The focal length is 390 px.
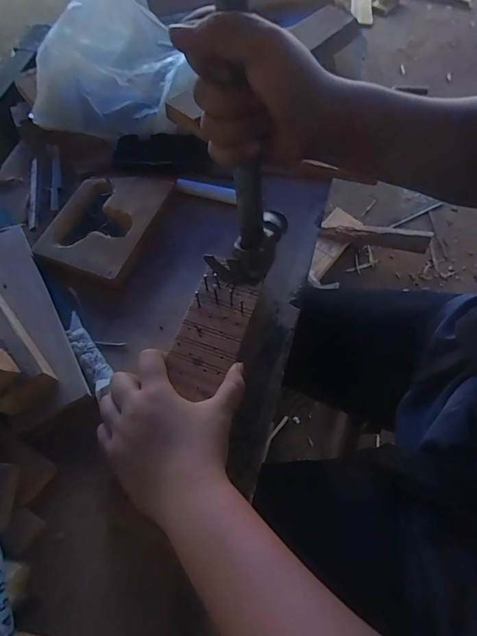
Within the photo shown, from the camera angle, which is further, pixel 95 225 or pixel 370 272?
pixel 370 272

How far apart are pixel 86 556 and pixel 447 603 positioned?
11.83 inches

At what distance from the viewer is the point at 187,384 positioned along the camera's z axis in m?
0.342

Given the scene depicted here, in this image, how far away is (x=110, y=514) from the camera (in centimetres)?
31.4

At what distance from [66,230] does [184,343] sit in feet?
0.648

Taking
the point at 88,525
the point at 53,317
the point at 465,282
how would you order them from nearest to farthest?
the point at 88,525 < the point at 53,317 < the point at 465,282

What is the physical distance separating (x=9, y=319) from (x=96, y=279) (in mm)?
87

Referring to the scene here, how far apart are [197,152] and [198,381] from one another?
0.296 metres

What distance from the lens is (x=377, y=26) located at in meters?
1.902

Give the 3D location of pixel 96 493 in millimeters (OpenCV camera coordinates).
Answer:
(-117, 145, 322)

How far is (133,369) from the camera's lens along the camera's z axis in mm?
377

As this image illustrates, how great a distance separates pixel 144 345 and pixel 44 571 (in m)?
0.198

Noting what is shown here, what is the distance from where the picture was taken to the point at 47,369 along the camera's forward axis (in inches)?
13.55

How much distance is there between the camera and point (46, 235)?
17.05 inches

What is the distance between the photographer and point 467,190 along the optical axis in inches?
14.02

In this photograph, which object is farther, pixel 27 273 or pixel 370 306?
pixel 370 306

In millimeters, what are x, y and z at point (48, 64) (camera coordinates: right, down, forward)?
(-241, -321, 493)

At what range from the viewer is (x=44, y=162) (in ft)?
1.617

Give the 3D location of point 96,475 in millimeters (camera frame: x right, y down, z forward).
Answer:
(-119, 132, 327)

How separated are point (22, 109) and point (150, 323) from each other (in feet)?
1.219

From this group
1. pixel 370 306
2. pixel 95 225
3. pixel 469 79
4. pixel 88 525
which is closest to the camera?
pixel 88 525

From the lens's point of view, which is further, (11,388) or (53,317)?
(53,317)

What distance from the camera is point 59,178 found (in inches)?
19.10
